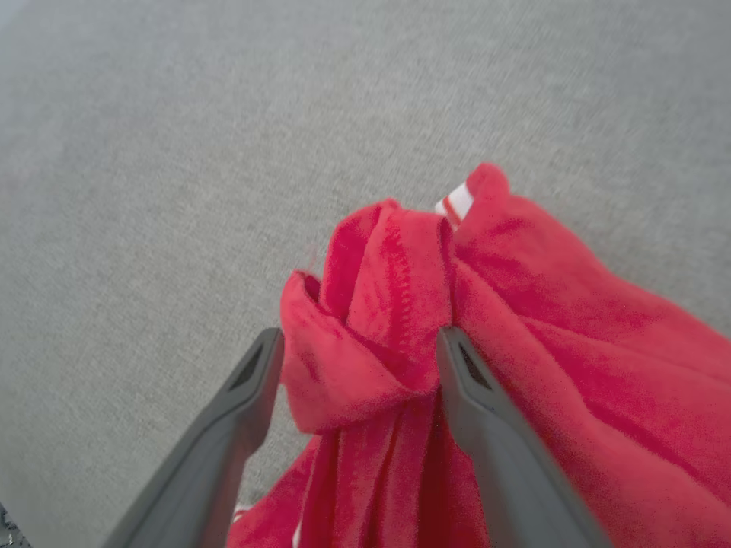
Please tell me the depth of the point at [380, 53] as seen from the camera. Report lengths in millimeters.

Approximately 214 millimeters.

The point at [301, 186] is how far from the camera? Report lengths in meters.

Approximately 0.188 meters.

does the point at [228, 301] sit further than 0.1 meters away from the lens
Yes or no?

Yes.

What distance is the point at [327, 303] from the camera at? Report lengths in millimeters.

Approximately 121 millimeters.

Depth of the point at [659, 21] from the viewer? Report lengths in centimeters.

Approximately 18.9 centimeters.

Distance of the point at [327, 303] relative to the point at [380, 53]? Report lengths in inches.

Approximately 6.5 inches.

